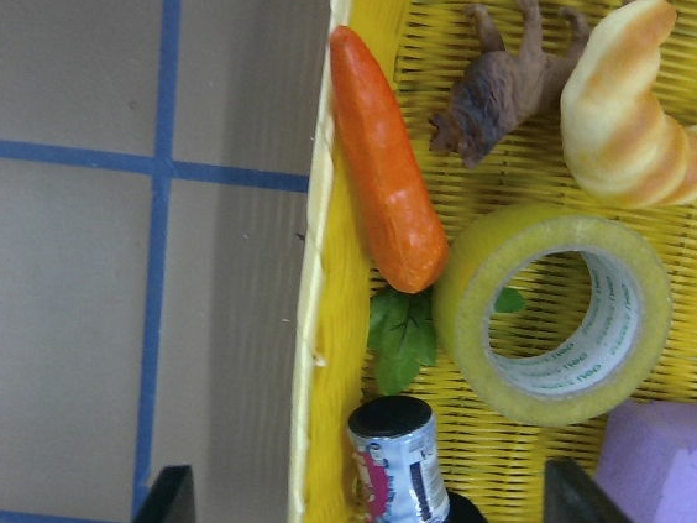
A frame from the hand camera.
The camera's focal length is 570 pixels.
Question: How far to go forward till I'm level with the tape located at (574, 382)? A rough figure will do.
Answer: 6in

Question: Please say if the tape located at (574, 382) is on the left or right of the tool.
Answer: right

